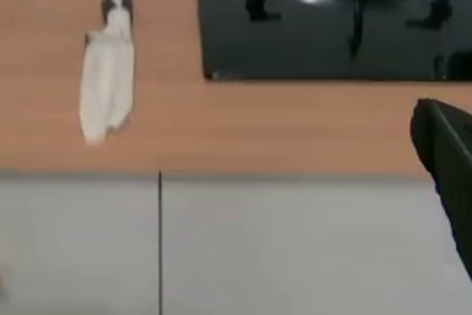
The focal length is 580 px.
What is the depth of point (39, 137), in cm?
41.6
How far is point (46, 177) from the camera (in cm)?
45.4
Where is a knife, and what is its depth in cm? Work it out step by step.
Pixel: (106, 68)
Endpoints: (83, 62), (133, 62)
Apparent size = 133 − 83 = 50 px
True size ≈ 4.0 cm
Distance = focal length × true size ÷ apparent size = 580 × 4.0 ÷ 50 = 46.4 cm
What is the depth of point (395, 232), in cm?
47.5
